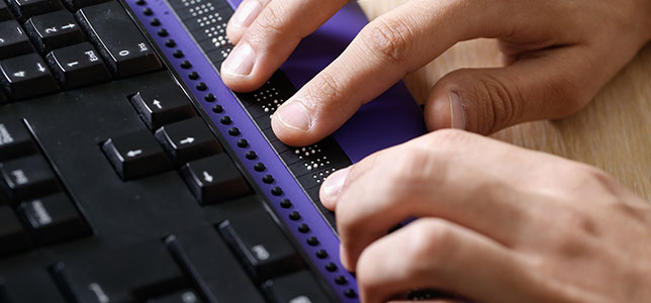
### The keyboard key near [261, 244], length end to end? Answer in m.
0.02 m

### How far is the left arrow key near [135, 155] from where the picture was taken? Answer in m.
0.28 m

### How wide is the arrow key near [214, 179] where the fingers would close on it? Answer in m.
0.02 m

